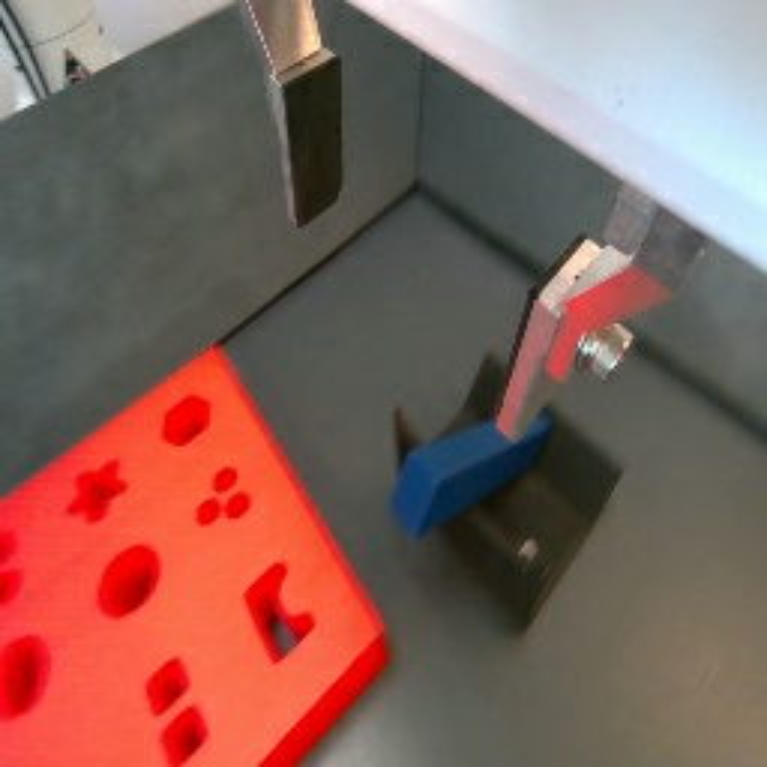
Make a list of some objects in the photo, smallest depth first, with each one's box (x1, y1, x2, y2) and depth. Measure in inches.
- blue block: [392, 413, 551, 536]; 9.4 in
- red shape sorter board: [0, 351, 386, 767]; 11.5 in
- black plastic holder: [395, 357, 623, 629]; 13.2 in

